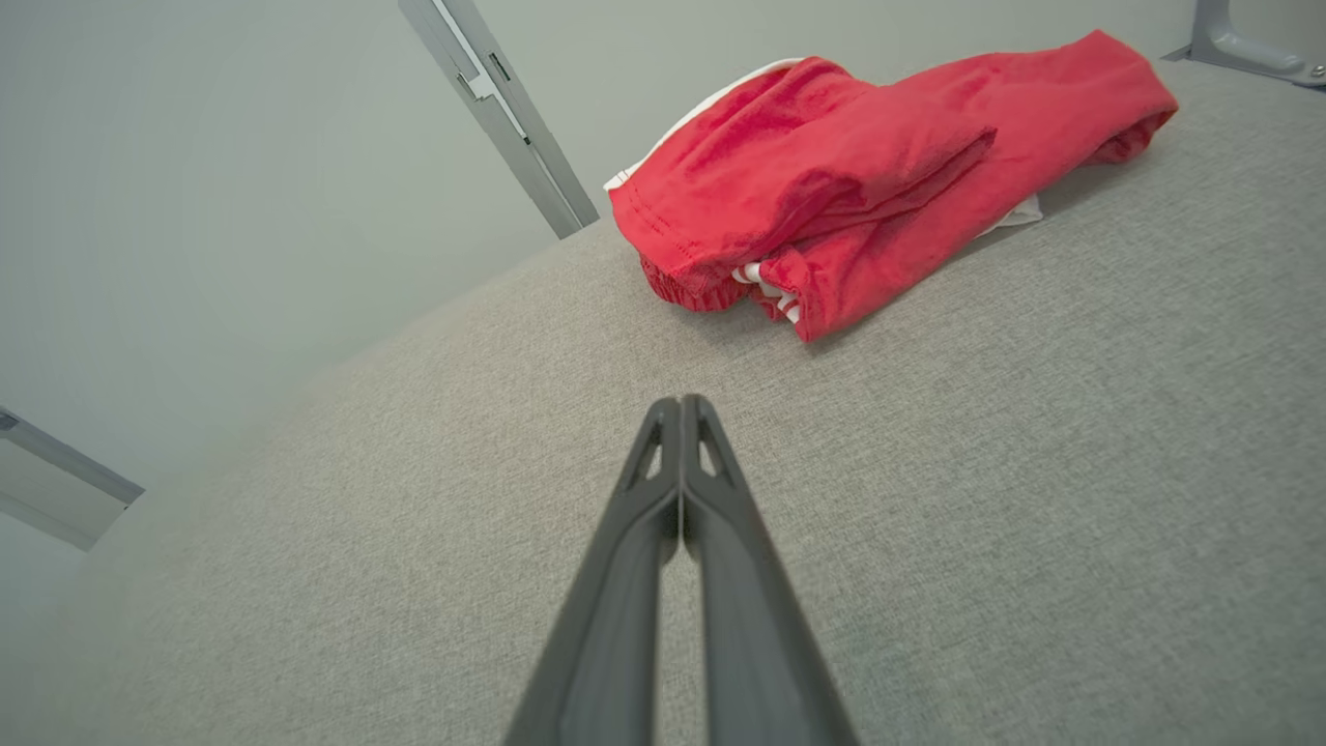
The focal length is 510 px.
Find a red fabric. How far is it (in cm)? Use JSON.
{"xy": [835, 177], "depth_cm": 19.7}
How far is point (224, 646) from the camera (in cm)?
27.0
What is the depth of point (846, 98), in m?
0.262
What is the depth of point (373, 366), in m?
0.444
